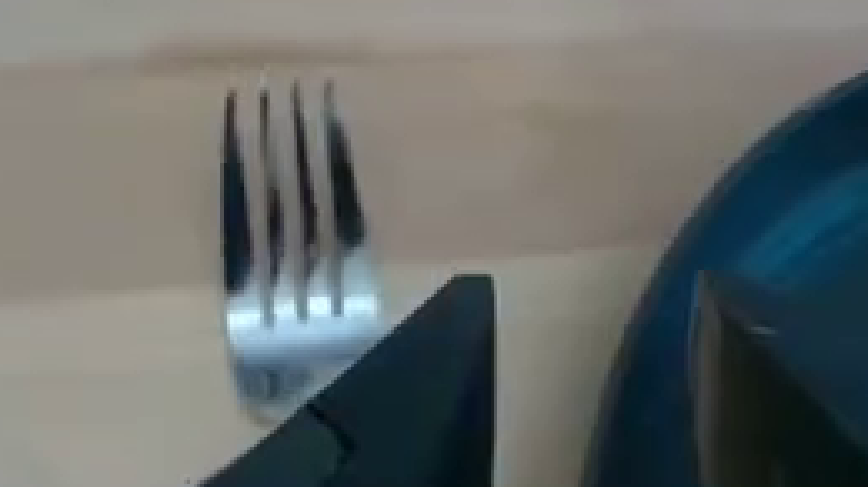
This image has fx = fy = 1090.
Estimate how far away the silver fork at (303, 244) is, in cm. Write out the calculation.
Real size ≈ 2.7 cm
Edges: (224, 260), (365, 232)
Size in the image = √((365 − 224)² + (260 − 232)²) = 144 px
Distance from the camera = focal length × real size ÷ size in the image = 1090 × 2.7 ÷ 144 = 20.4 cm
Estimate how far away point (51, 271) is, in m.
0.199
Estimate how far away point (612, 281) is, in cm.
22.0
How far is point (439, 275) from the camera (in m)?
0.213
